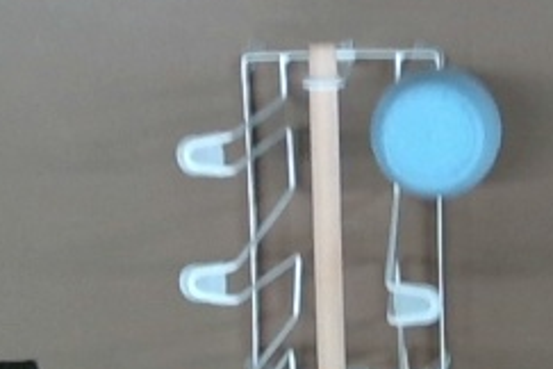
**Determine the distance from the holder seen at column 326, row 279 to the cup seen at column 438, row 133. Measure in mm. Tell me briefly.**
Best guess: 90 millimeters.

**I'm wondering whether the cup is less wide than 30 millimeters. Answer yes or no.**
no

